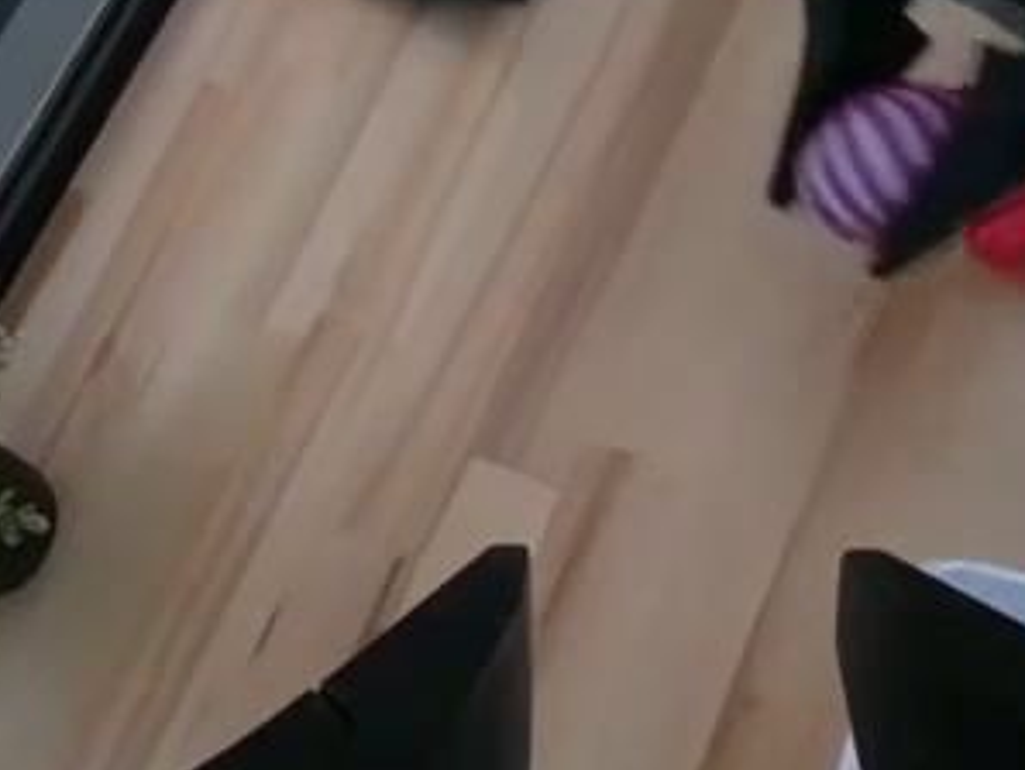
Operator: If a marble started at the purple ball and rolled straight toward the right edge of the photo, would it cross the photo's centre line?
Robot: no
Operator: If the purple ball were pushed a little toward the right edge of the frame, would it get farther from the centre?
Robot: yes
